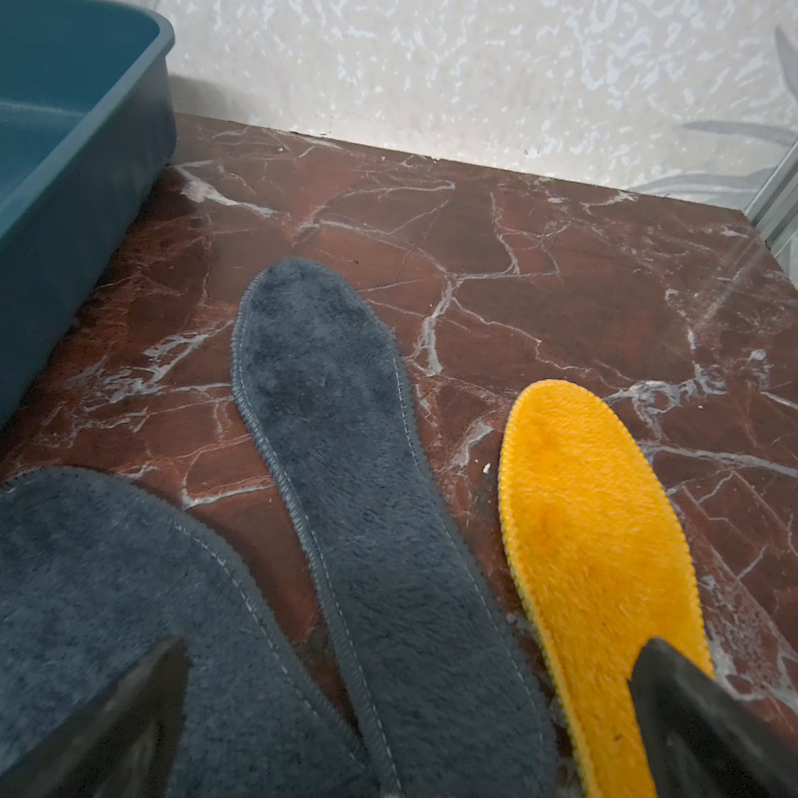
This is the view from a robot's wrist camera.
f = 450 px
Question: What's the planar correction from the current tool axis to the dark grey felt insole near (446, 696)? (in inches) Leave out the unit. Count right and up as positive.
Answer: (0.5, -2.4)

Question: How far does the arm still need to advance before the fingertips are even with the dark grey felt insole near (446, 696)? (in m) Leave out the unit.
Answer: 0.030

